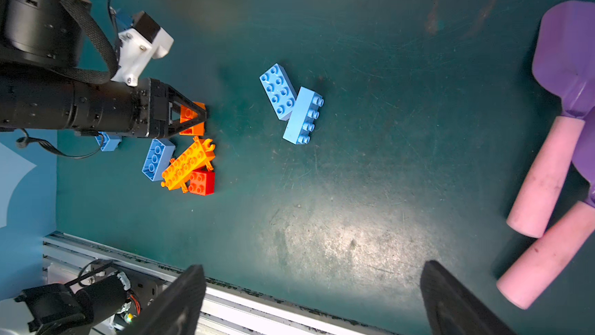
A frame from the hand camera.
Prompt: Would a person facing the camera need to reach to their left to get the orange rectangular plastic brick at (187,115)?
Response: no

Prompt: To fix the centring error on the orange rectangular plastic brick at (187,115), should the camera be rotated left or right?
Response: left

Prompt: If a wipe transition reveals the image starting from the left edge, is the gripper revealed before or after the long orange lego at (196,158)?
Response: after

